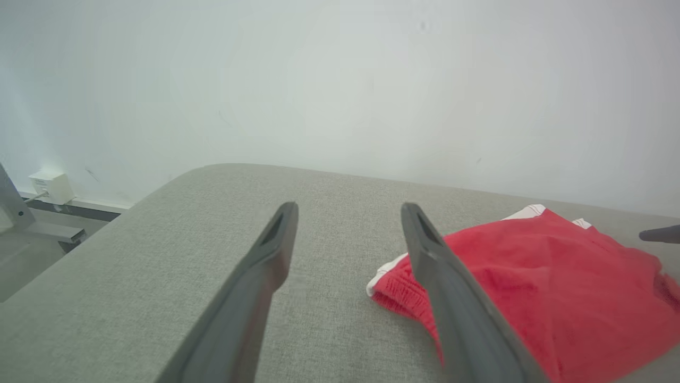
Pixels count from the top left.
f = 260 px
Prompt: Estimate depth: the point at <608, 100>. Measure in cm. Just the number.
Response: 49.2

Prompt: The point at <312, 247> — depth (cm)? Just the number.
Response: 27.3

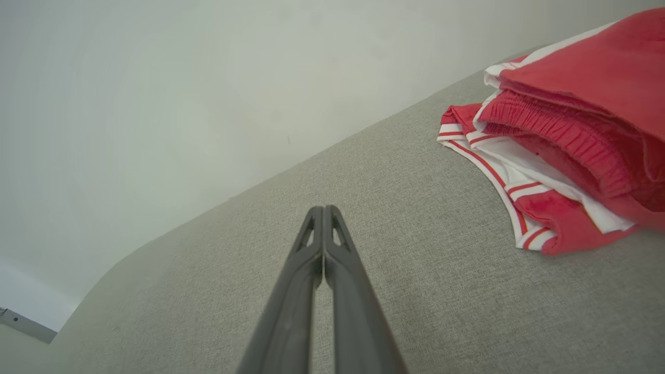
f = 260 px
Prompt: Estimate depth: the point at <577, 147>. Measure in cm. Just the number.
Response: 14.2

Prompt: The point at <535, 241> — depth (cm)? Just the number.
Response: 15.4

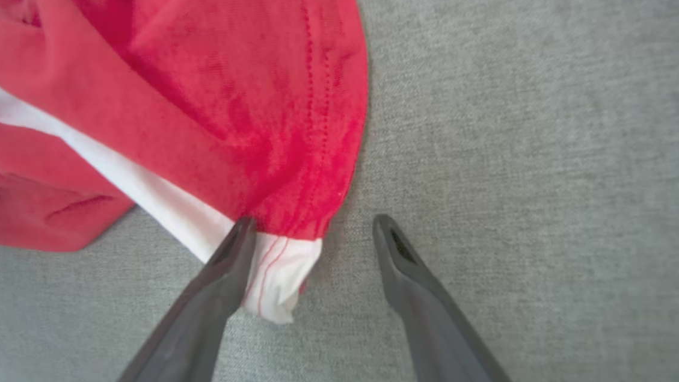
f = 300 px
Prompt: Estimate depth: the point at <596, 152>. Measure in cm. Just the number.
Response: 8.3

Prompt: The point at <641, 149> — depth (cm)? Just the number.
Response: 8.0

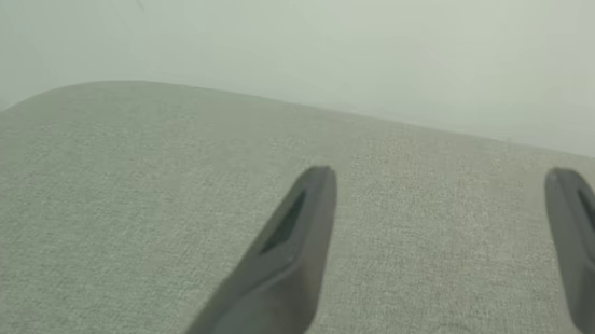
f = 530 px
Prompt: Estimate depth: the point at <80, 322>. Measure in cm. Just the number.
Response: 26.3

Prompt: The point at <367, 98> — depth (cm)? Just the number.
Response: 65.7

